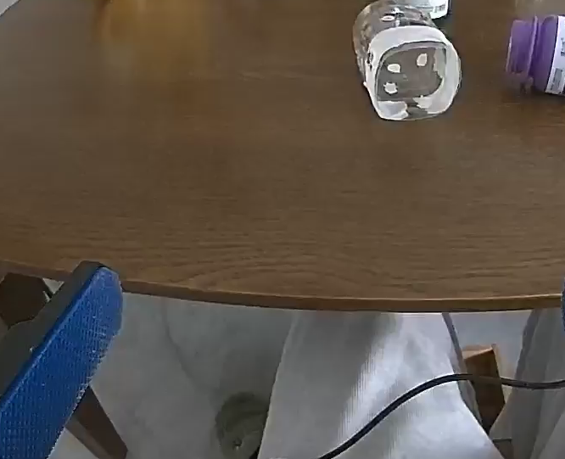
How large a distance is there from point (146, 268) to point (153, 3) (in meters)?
0.38

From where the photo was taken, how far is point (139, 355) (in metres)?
1.11

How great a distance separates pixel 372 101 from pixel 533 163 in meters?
0.12

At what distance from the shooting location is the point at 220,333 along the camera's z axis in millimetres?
1136

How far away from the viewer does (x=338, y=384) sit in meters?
0.36

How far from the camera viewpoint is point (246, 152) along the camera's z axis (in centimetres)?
36.1

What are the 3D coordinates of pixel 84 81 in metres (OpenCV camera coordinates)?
(-0.185, -0.127, 0.444)

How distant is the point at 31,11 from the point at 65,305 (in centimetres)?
63.2

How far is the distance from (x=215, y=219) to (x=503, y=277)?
173 millimetres

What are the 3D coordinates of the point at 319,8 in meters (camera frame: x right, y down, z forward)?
(0.036, -0.227, 0.506)

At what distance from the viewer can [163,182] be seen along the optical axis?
0.35 meters

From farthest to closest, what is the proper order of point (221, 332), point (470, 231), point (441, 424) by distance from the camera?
1. point (221, 332)
2. point (441, 424)
3. point (470, 231)

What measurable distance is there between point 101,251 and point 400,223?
0.598ft

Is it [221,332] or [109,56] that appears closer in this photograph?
[109,56]

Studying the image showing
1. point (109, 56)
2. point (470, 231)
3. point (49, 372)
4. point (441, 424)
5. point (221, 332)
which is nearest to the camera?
point (49, 372)

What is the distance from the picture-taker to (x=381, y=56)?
0.33m

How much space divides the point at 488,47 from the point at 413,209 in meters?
0.22

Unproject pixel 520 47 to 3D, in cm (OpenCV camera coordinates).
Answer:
(17.9, -13.2, 34.5)

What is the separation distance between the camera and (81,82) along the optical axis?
1.458ft

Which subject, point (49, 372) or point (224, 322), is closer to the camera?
point (49, 372)

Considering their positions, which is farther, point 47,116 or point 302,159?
point 47,116

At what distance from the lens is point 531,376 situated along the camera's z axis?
0.43 metres

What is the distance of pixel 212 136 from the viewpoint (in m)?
0.38
